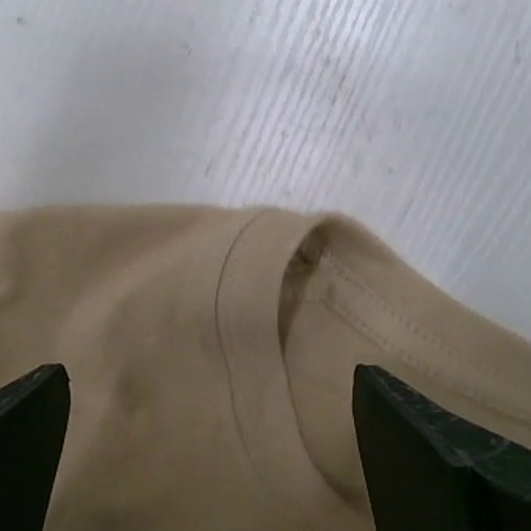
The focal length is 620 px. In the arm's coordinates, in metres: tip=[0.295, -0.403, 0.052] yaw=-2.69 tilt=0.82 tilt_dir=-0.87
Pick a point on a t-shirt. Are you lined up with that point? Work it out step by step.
T-shirt: pixel (205, 389)
Where the gripper would land if it went straight down: (229, 361)
Error right in the picture ≈ -0.008 m
Error up in the picture ≈ -0.009 m
Picture right, in the arm's axes = (cos(yaw), sin(yaw)) = (cos(-2.69), sin(-2.69)) = (-0.900, -0.436)
Picture up, in the arm's axes = (-sin(yaw), cos(yaw)) = (0.436, -0.900)
Move = error right · picture right + error up · picture up = -0.008 · (-0.900, -0.436) + (-0.009) · (0.436, -0.900) = (0.003, 0.012) m
New position = tip + move = (0.295, -0.403) + (0.003, 0.012) = (0.298, -0.391) m
Distance to move = √(0.003² + 0.012²) = 0.012 m
Lined up (within 0.02 m)? 0.012 < 0.02, so yes
